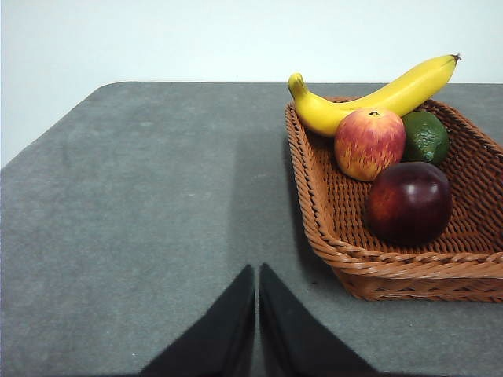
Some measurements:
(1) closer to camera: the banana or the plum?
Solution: The plum
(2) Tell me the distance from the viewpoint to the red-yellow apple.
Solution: 340mm
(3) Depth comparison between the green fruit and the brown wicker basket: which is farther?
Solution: The green fruit
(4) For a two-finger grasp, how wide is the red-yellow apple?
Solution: 68mm
